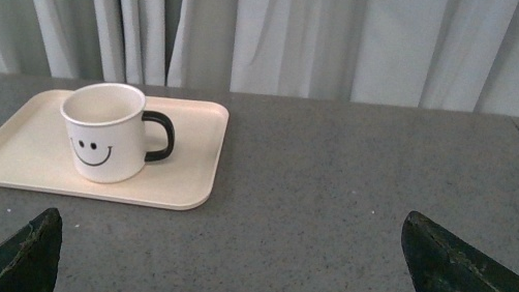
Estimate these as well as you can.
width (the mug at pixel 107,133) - 4.4 in
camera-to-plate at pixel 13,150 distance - 21.2 in
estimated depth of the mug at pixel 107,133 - 17.0 in
